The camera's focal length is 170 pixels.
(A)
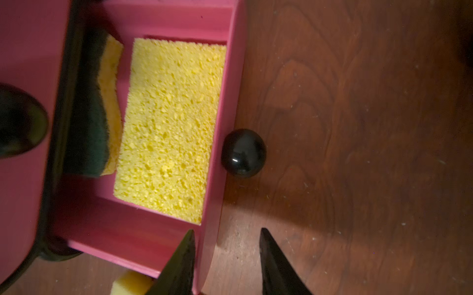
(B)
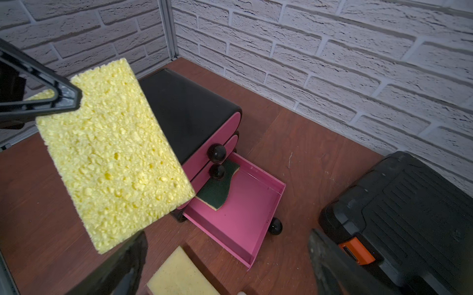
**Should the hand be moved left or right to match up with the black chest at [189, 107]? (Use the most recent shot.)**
left

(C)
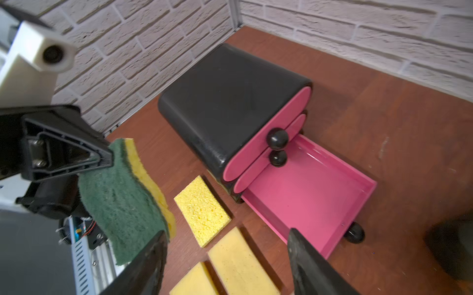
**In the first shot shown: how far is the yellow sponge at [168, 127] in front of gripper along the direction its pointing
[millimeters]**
around 53 mm

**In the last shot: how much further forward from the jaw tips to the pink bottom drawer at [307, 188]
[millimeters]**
around 198 mm

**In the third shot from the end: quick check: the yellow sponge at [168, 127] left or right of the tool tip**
left

